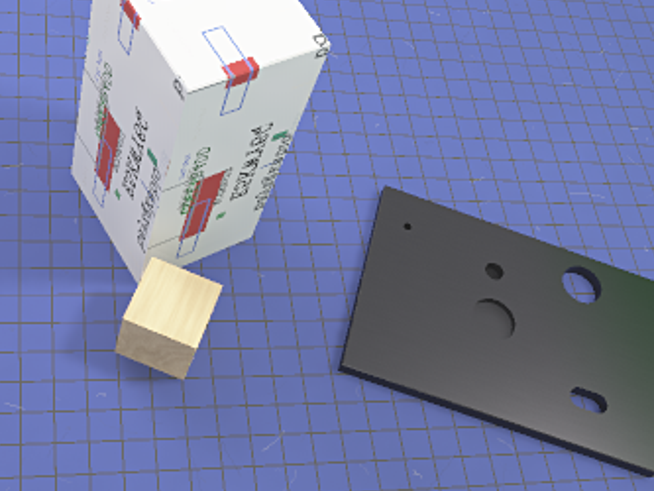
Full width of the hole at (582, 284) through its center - 2.4 cm
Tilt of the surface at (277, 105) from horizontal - 90 deg
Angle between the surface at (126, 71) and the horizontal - 90 deg
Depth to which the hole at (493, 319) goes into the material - 0.4 cm
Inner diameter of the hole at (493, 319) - 2.6 cm
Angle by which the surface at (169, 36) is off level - 0 deg
